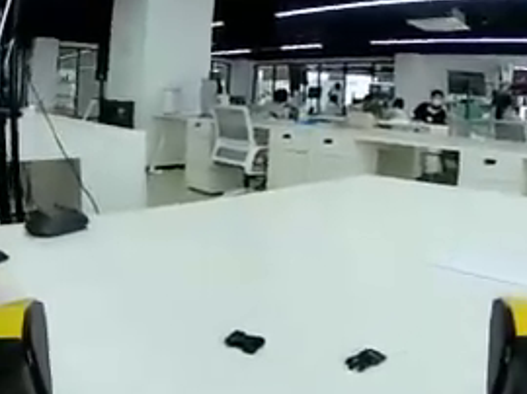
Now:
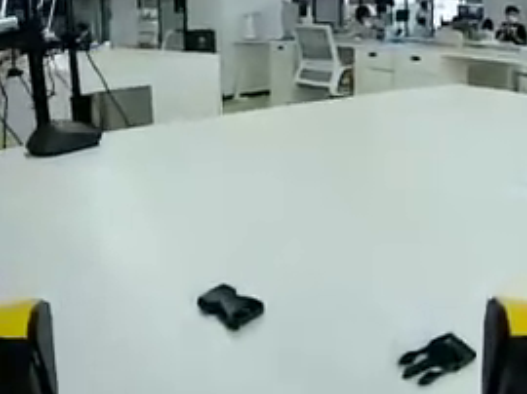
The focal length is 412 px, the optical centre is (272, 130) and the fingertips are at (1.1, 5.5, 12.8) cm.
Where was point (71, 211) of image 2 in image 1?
[75, 284]
